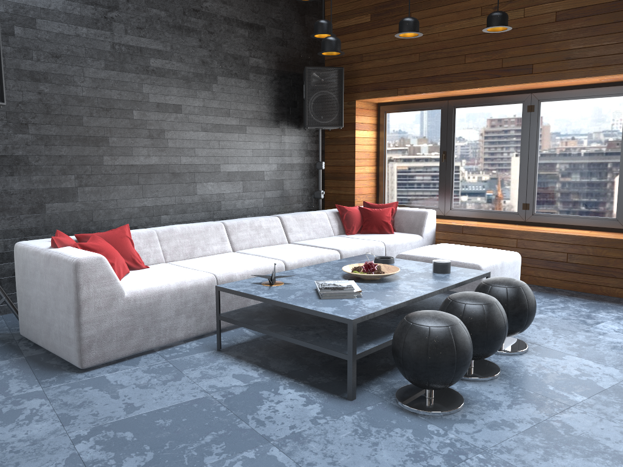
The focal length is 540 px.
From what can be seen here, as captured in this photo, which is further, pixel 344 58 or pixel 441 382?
pixel 344 58

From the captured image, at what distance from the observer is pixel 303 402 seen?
2.76 m

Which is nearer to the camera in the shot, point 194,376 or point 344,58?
point 194,376

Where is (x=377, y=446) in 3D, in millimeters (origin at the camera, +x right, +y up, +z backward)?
(285, -925, -2327)

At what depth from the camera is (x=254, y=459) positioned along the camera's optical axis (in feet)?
7.32

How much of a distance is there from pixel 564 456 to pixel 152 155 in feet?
13.9

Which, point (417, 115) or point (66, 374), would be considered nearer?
point (66, 374)

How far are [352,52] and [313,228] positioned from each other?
2.44m

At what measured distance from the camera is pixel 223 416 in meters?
2.60

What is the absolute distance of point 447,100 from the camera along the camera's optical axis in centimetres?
627

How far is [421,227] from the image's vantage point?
19.1 ft

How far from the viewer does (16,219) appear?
4342 millimetres

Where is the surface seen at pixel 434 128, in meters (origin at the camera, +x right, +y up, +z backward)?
(1.47, 1.24, -6.43)

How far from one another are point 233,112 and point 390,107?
209 centimetres

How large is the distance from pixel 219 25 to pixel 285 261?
2.83 m

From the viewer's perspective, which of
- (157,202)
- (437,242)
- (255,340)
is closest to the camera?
(255,340)

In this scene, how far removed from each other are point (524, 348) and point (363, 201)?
3.06 m

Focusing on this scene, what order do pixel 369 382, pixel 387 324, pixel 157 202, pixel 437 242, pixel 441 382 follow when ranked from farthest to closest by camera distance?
pixel 437 242 → pixel 157 202 → pixel 387 324 → pixel 369 382 → pixel 441 382

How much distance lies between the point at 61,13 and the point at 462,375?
13.7 feet

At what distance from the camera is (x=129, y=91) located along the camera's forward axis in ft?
16.3

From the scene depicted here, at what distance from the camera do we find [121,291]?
10.7 feet

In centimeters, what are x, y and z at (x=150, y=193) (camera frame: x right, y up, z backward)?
(-155, 38, -521)

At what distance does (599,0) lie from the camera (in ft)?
15.4
